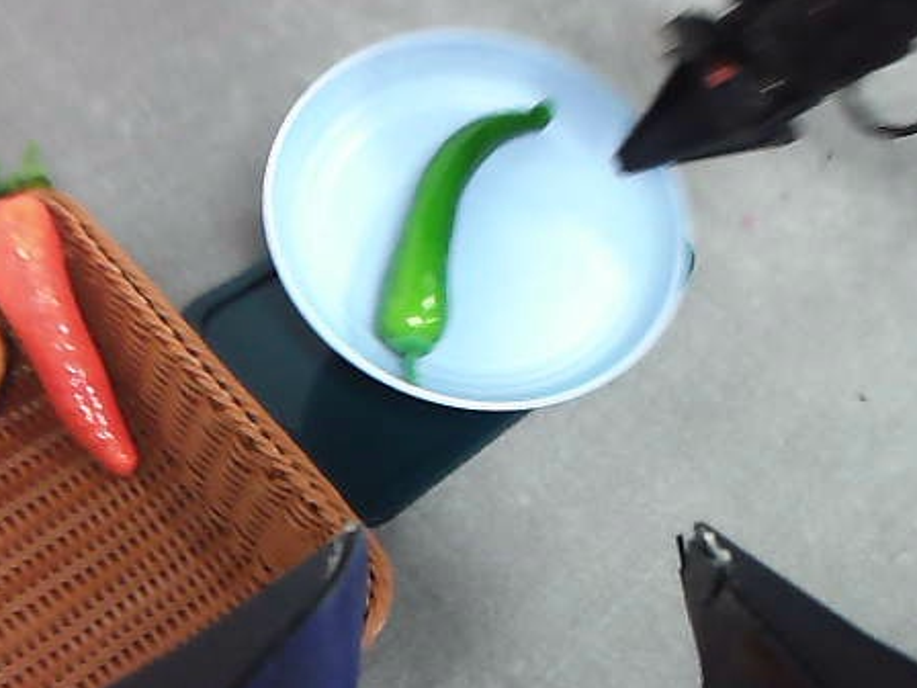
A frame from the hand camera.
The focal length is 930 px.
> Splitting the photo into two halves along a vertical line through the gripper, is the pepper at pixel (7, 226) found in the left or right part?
left
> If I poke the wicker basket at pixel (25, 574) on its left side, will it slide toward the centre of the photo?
yes
